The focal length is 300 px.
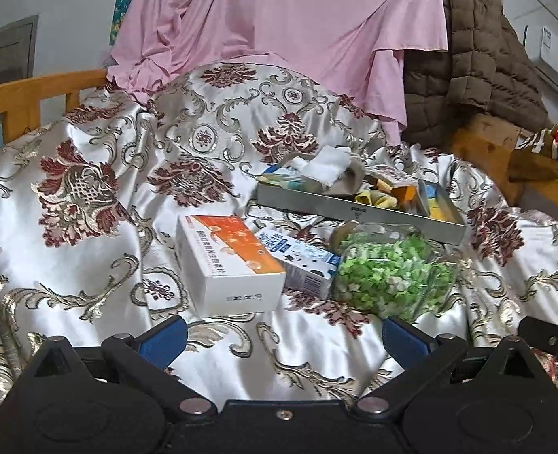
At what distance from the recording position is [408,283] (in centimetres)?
28.6

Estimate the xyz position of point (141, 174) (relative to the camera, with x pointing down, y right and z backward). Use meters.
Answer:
(-0.087, -0.221, -0.450)

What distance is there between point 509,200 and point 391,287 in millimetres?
526

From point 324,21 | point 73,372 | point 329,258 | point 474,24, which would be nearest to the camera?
point 73,372

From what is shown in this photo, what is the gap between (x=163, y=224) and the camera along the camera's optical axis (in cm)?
36.7

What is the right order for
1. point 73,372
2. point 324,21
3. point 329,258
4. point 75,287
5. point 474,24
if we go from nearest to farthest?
1. point 73,372
2. point 75,287
3. point 329,258
4. point 474,24
5. point 324,21

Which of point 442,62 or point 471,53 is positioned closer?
point 471,53

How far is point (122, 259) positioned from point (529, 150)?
0.773 m

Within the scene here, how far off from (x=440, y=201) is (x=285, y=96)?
0.474 metres

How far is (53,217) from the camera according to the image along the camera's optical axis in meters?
0.248

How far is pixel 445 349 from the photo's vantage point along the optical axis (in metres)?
0.080

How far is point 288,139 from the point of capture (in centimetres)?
71.6

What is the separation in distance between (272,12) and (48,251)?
3.701ft

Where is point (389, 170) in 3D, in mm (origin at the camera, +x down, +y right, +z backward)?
(-101, 195, -504)

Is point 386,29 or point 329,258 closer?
point 329,258

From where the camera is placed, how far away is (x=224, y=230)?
318 millimetres

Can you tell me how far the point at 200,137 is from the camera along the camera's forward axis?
631 millimetres

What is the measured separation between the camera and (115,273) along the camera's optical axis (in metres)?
0.230

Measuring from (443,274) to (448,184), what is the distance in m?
0.417

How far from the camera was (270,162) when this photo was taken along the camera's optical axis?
69.4cm

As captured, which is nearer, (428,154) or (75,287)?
(75,287)

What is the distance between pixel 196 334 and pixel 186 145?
494 mm

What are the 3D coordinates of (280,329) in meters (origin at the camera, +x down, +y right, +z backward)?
(0.095, 0.001, -0.272)
